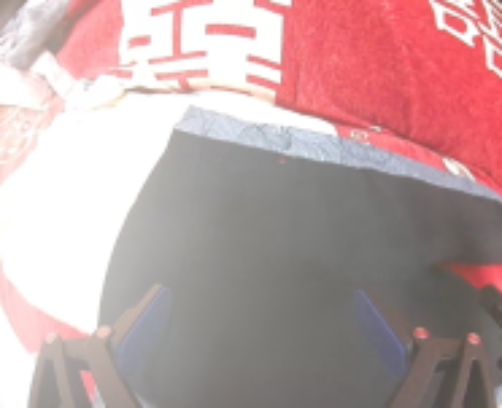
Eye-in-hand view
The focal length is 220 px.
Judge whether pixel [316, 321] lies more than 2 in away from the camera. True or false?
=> true
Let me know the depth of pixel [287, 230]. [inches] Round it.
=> 7
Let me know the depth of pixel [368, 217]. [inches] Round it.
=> 7
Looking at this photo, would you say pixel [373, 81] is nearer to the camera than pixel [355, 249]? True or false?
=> false
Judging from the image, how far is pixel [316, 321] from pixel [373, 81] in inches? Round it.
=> 12
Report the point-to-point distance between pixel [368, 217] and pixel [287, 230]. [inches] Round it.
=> 3
